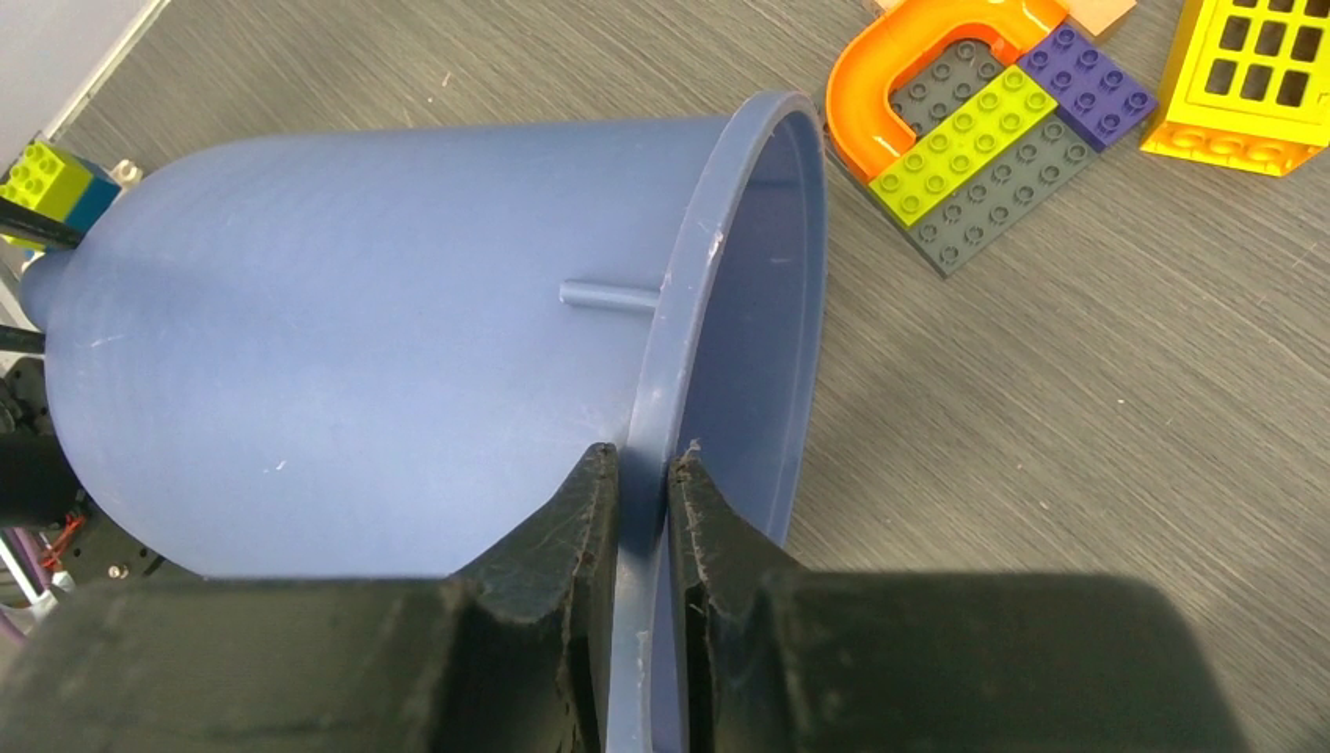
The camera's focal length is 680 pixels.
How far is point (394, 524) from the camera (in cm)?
17.0
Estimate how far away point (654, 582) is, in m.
0.138
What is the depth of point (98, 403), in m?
0.223
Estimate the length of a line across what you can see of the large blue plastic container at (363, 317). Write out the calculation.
Real size ≈ 27.9 cm
Edges: (81, 478), (809, 414)
Size in pixels = √((809 - 81)² + (478 - 414)²) = 731 px
